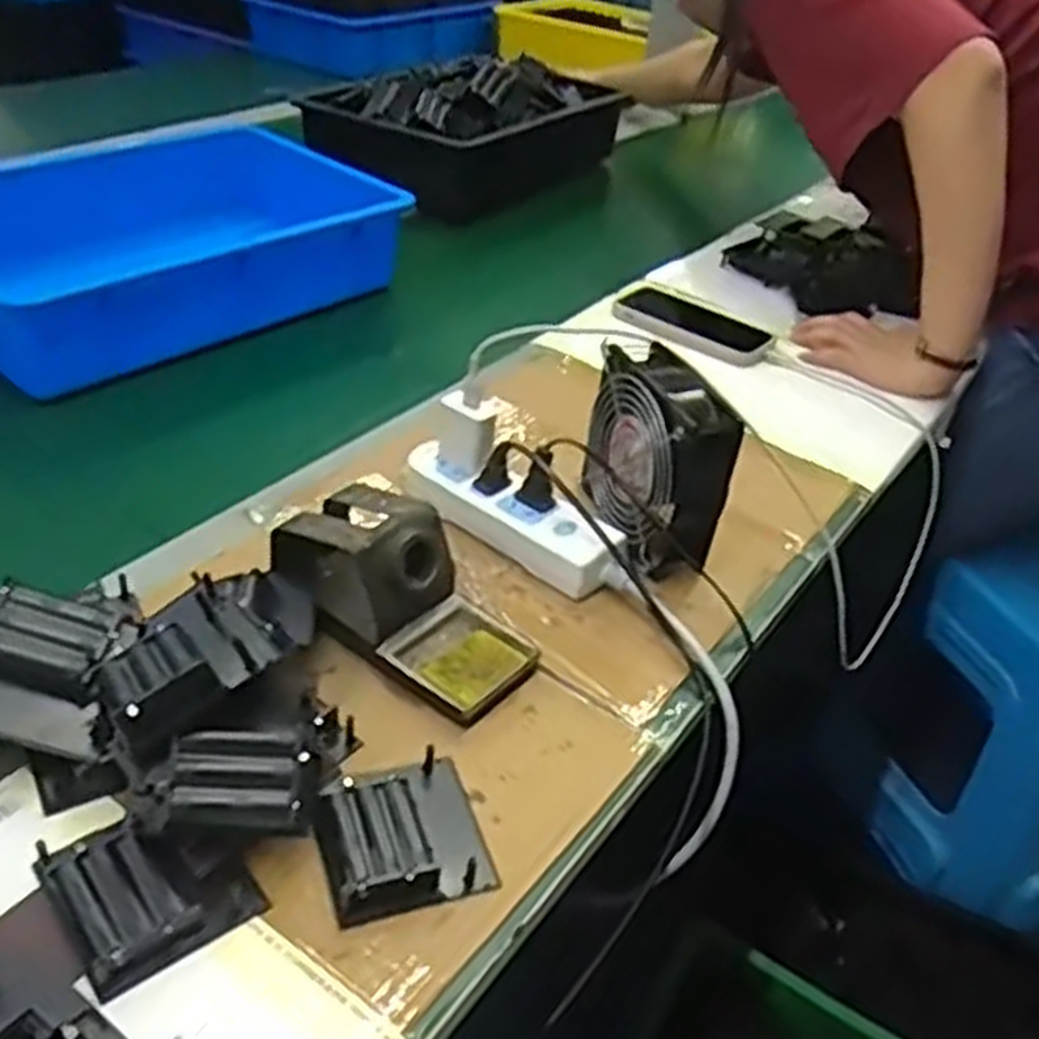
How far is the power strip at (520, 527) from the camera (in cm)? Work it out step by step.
Edges: (414, 448), (614, 576)
Physical span ≈ 16.3 cm
Span in pixels = sqrt((614 - 414)^2 + (576 - 448)^2) = 237 px
Focal length ≈ 1010 px
Distance = focal length * physical span / span in pixels = 1010 * 16.3 / 237 = 69.5 cm
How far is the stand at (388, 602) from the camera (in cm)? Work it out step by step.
Edges: (323, 501), (496, 704)
Physical span ≈ 15.6 cm
Span in pixels = sqrt((496 - 323)^2 + (704 - 501)^2) = 267 px
Distance = focal length * physical span / span in pixels = 1010 * 15.6 / 267 = 59.0 cm
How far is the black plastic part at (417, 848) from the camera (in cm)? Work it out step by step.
Edges: (321, 857), (474, 815)
Physical span ≈ 7.7 cm
Span in pixels = sqrt((474 - 321)^2 + (857 - 815)^2) = 159 px
Distance = focal length * physical span / span in pixels = 1010 * 7.7 / 159 = 48.9 cm
